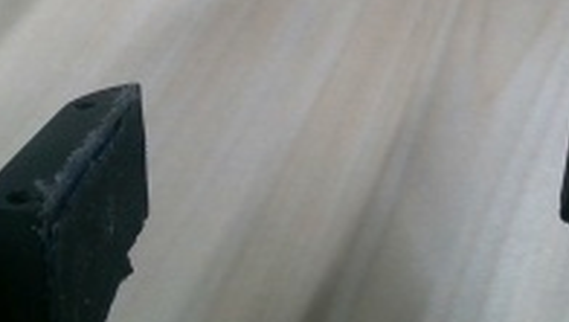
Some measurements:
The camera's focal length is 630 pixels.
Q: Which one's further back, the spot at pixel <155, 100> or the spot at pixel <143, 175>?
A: The spot at pixel <155, 100>.
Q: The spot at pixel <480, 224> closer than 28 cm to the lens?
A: Yes.
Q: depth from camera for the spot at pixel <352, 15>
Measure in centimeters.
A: 15.6 cm.
